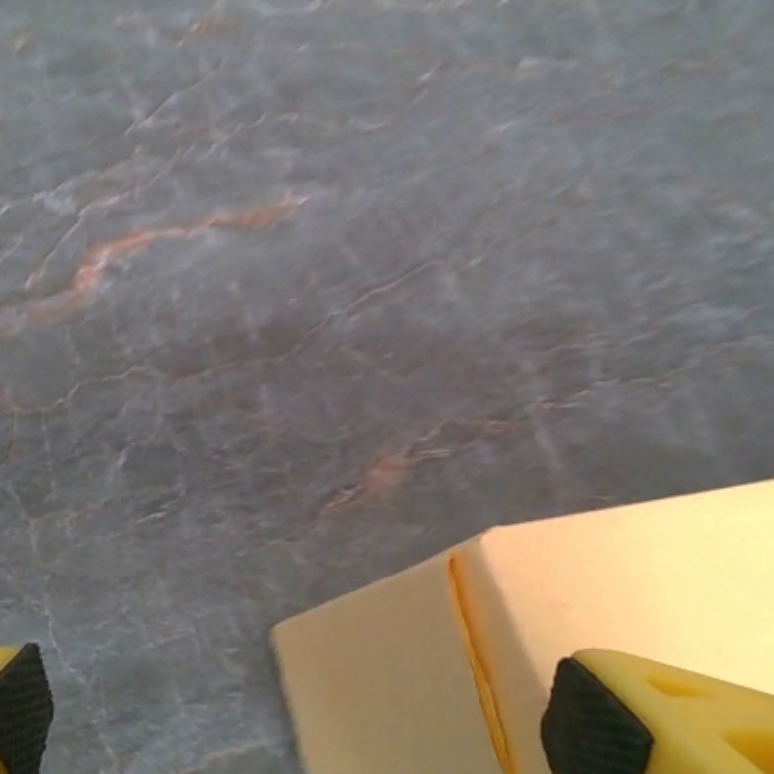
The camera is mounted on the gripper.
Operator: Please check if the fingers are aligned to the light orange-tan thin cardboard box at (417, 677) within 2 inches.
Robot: yes
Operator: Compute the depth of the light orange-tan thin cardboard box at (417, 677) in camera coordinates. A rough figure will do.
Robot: roughly 5 inches
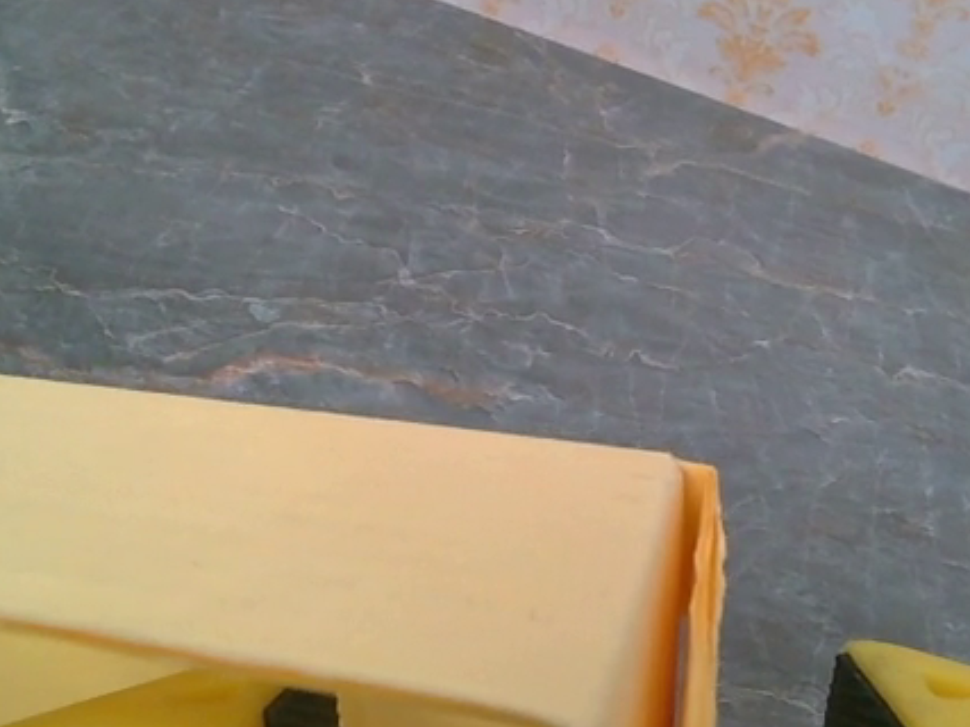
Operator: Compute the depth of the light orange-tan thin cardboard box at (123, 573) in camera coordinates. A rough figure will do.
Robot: roughly 3 inches
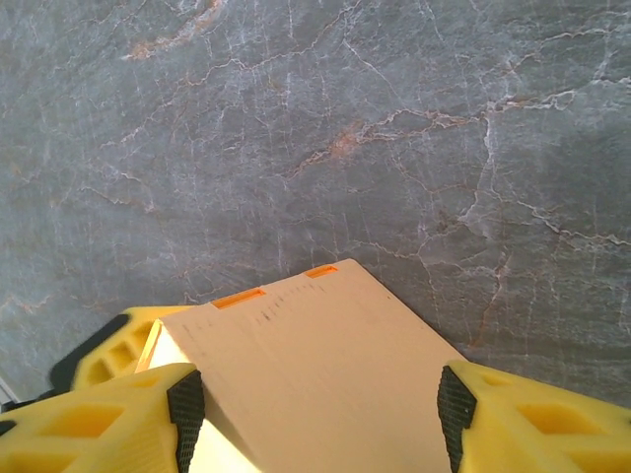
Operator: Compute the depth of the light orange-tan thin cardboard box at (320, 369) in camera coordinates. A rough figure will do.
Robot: roughly 5 inches
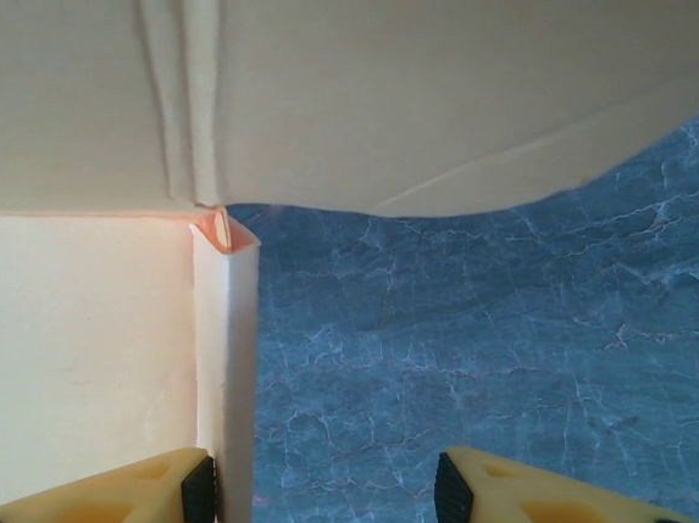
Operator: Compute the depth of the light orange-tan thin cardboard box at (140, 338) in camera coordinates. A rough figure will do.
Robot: roughly 4 inches
